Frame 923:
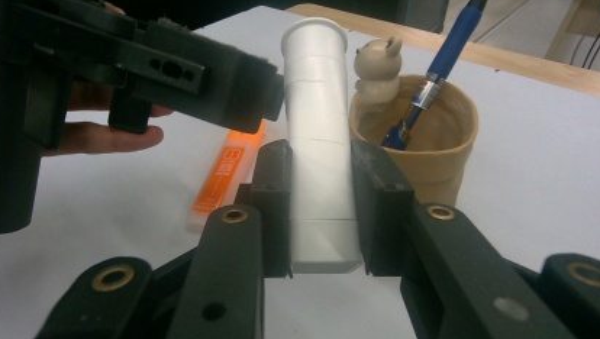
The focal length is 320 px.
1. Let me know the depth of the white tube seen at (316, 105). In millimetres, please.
about 92 mm
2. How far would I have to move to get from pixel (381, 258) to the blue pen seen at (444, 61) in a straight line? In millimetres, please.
about 147 mm
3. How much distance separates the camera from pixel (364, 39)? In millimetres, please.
about 424 mm
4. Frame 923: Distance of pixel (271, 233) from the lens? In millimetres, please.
about 67 mm
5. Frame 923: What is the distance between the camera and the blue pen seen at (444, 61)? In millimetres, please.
about 177 mm
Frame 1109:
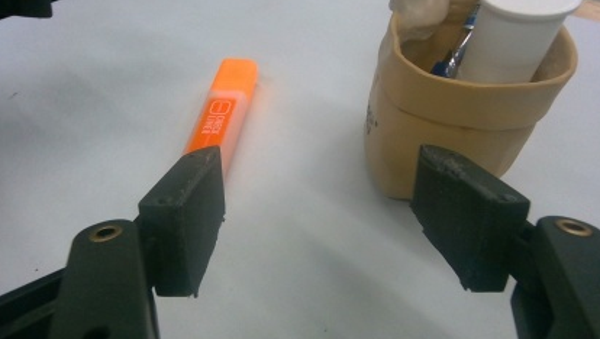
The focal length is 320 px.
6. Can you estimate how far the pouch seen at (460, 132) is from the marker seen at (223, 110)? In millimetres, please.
about 131 mm
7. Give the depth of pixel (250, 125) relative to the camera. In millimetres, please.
about 206 mm
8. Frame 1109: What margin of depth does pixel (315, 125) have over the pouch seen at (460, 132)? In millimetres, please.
about 85 mm
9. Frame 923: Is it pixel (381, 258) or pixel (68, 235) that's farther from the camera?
pixel (68, 235)
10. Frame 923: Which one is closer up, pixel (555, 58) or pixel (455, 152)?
pixel (455, 152)
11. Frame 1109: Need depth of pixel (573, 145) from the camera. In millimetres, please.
about 186 mm
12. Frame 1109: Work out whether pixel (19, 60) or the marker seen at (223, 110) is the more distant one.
pixel (19, 60)
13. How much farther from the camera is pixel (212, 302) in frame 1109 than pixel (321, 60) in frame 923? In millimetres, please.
37 mm
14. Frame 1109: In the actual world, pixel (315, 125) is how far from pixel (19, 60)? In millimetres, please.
about 269 mm
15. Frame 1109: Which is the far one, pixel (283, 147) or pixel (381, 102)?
pixel (283, 147)
